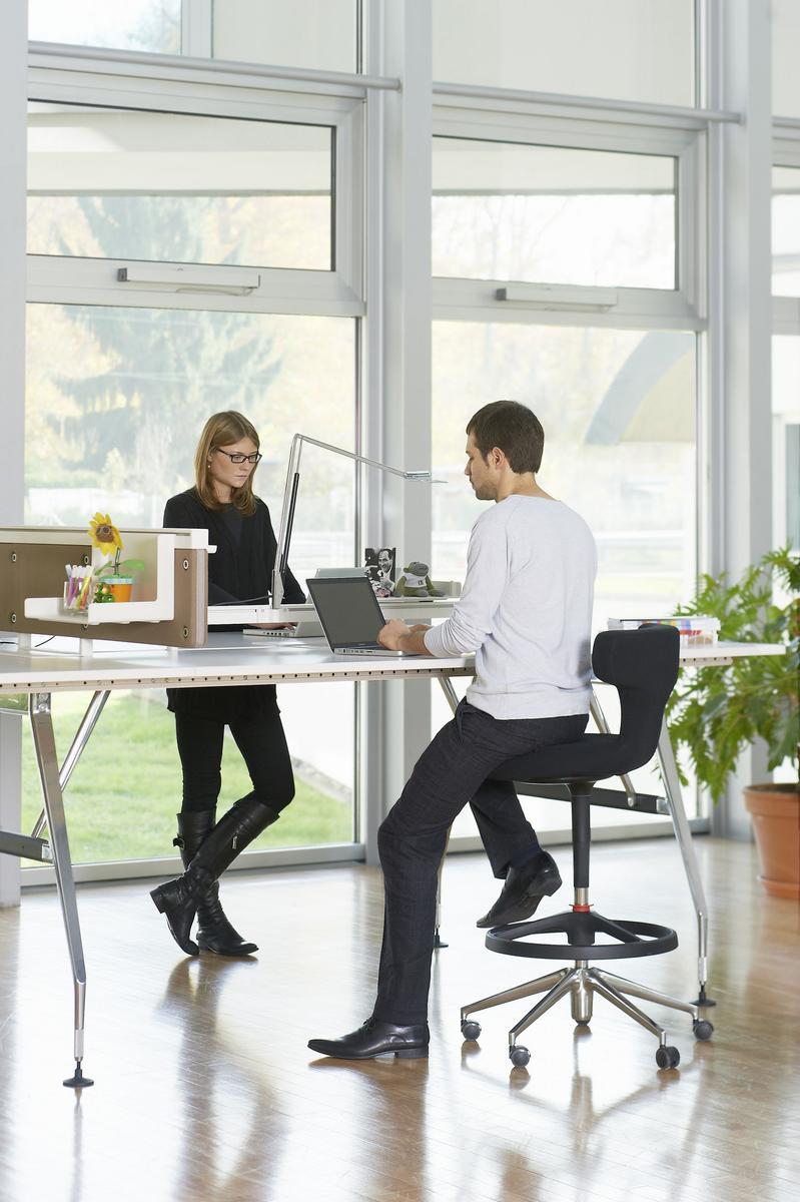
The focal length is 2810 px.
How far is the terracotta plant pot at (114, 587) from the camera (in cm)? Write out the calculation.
Endpoints: (95, 589), (133, 589)
Physical size ≈ 8.5 cm
Size in the image = 133 - 95 = 38 px
Distance from the camera = focal length * physical size / size in the image = 2810 * 8.5 / 38 = 628.6 cm
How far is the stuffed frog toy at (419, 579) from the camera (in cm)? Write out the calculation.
Endpoints: (394, 593), (444, 593)
Physical size ≈ 13.0 cm
Size in the image = 444 - 394 = 50 px
Distance from the camera = focal length * physical size / size in the image = 2810 * 13.0 / 50 = 730.6 cm
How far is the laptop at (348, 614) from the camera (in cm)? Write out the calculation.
Endpoints: (337, 577), (365, 654)
Physical size ≈ 19.2 cm
Size in the image = sqrt((365 - 337)^2 + (654 - 577)^2) = 82 px
Distance from the camera = focal length * physical size / size in the image = 2810 * 19.2 / 82 = 658.0 cm
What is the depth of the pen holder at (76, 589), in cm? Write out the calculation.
Endpoints: (80, 565), (75, 613)
Physical size ≈ 11.0 cm
Size in the image = sqrt((80 - 75)^2 + (613 - 565)^2) = 48 px
Distance from the camera = focal length * physical size / size in the image = 2810 * 11.0 / 48 = 644.0 cm
